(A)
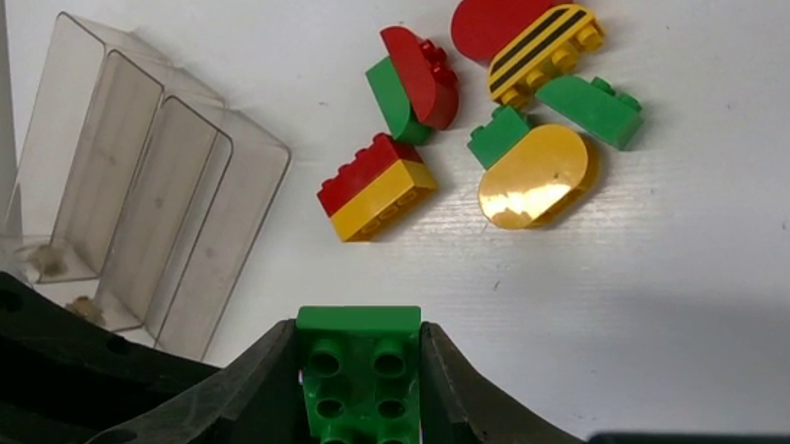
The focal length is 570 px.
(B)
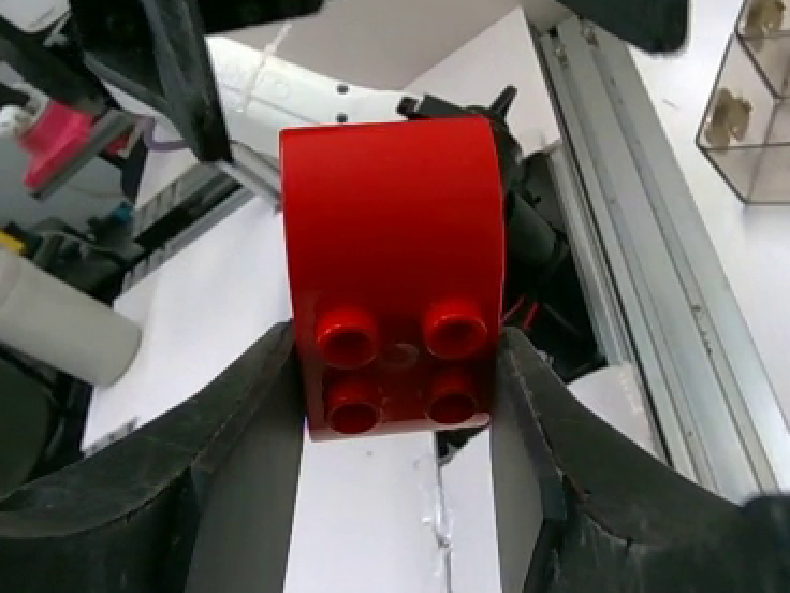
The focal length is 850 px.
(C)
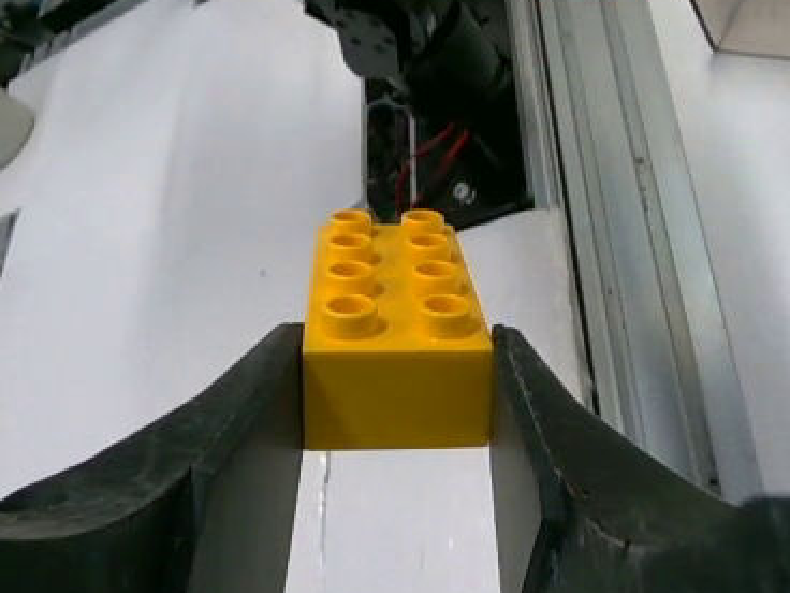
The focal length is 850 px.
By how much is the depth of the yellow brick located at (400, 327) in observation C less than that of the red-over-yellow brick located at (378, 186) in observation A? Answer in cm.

20.4 cm

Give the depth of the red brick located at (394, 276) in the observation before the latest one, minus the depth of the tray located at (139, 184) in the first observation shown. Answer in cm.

-38.9 cm

